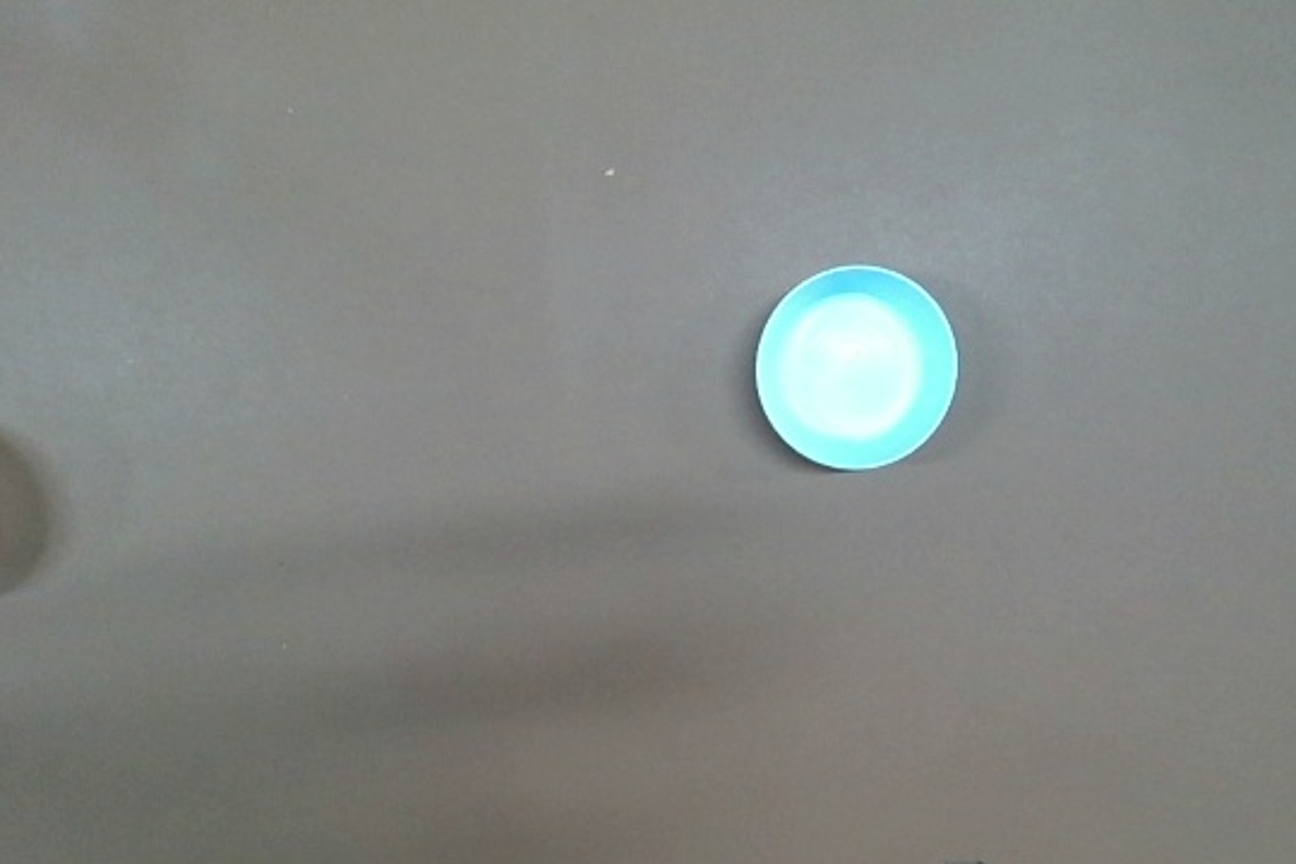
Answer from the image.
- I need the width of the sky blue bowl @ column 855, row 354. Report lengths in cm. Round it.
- I'd say 12 cm.
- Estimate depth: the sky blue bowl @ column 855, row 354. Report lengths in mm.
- Roughly 589 mm from the viewpoint.
